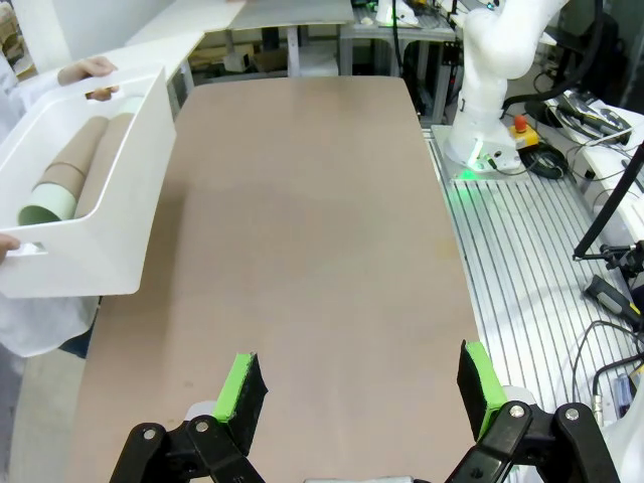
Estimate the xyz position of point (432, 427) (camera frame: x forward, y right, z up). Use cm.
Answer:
(41.6, 14.0, -23.1)

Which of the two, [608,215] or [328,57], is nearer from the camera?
[608,215]

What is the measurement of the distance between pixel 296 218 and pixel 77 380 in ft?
4.733

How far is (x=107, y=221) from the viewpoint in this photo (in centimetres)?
31.0

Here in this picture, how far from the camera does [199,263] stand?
0.583m

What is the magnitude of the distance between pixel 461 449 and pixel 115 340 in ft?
1.722

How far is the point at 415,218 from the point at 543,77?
369.2 centimetres

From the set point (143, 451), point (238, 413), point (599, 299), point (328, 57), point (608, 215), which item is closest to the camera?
point (143, 451)

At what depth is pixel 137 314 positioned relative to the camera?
0.525m

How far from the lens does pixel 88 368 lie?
465mm

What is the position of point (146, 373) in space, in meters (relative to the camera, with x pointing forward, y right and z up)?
(0.465, -0.256, -0.183)

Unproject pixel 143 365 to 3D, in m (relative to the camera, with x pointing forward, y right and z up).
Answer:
(0.473, -0.263, -0.173)

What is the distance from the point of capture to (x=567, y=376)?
563 mm

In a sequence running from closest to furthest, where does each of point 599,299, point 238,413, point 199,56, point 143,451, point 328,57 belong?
point 143,451 < point 238,413 < point 599,299 < point 328,57 < point 199,56

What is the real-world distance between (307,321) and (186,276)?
0.215 metres

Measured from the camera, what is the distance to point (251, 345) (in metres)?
0.494

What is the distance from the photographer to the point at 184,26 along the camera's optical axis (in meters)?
1.667

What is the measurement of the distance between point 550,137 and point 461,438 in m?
1.014

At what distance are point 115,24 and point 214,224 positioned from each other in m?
2.150

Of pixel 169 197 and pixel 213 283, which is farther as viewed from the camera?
pixel 169 197

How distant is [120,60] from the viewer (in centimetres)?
122.1

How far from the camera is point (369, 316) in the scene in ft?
1.697

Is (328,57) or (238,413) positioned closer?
(238,413)
